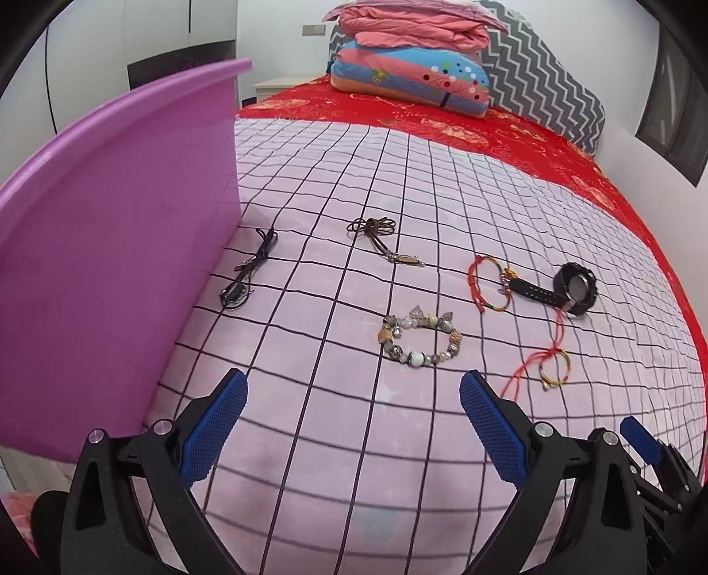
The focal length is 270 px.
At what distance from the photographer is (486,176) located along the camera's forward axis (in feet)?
1.52

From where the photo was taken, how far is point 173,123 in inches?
4.52

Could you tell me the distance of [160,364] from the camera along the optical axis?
0.17 metres

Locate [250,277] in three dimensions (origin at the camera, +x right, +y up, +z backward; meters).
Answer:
(-0.098, 0.017, -0.244)

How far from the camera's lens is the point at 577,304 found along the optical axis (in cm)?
24.5

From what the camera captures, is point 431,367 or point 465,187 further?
point 465,187

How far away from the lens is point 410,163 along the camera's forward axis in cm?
44.0

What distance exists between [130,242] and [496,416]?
0.20 meters

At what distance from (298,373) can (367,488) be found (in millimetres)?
98

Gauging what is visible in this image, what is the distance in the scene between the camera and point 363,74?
76.5 cm

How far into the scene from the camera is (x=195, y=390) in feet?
0.56

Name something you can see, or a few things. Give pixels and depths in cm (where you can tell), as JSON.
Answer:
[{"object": "black cord", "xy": [250, 270]}, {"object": "checked sheet", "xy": [354, 442], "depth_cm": 16.9}]

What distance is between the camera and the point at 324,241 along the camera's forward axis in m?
0.28

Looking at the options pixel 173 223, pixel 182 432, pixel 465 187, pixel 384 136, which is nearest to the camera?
pixel 182 432

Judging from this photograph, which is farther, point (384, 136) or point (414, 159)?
point (384, 136)

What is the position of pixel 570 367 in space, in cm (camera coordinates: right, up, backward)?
(23.1, -7.7, -21.5)

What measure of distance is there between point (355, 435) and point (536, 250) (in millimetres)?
350

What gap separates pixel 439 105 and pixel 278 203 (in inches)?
35.73
